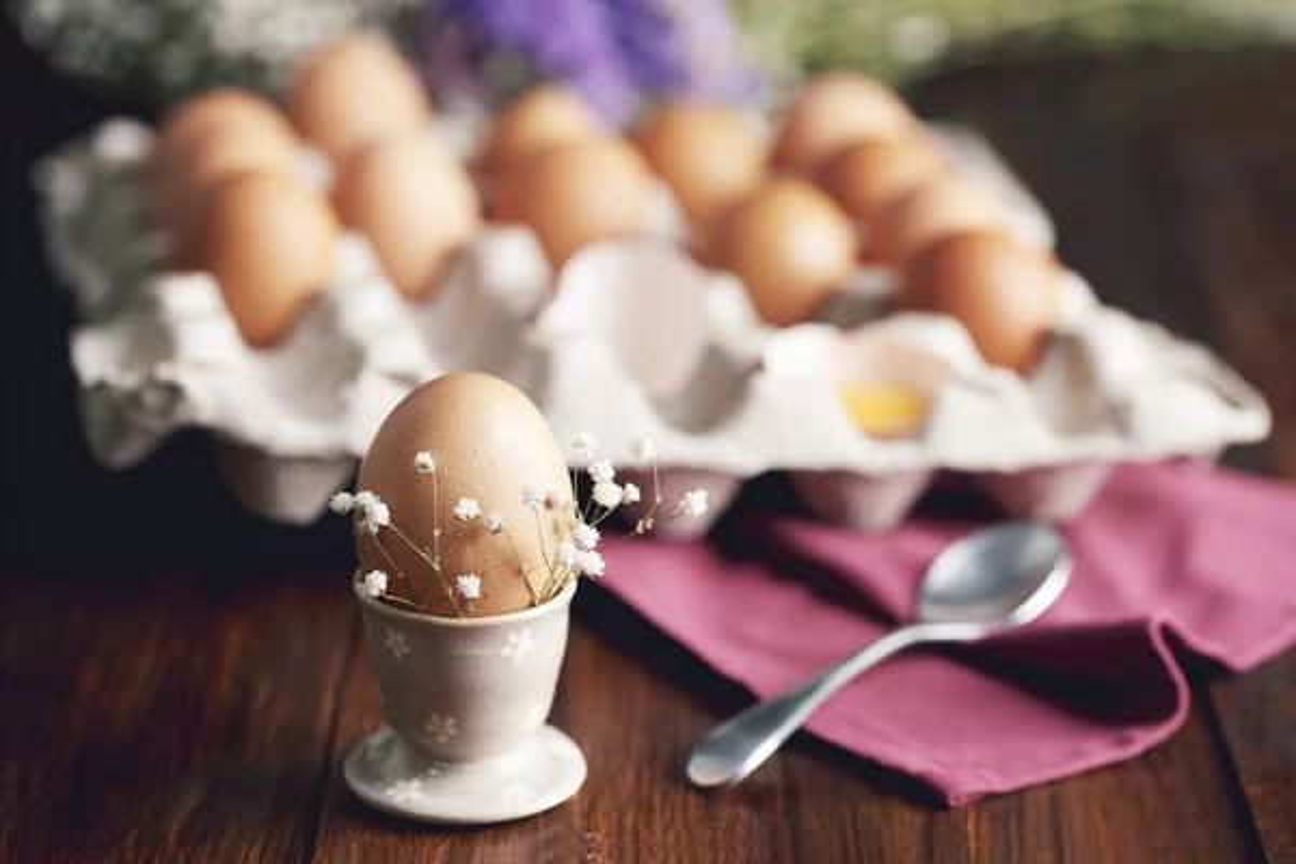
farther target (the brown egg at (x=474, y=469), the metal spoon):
the metal spoon
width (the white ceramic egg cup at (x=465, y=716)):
2 in
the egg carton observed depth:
30 in
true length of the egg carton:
12 in
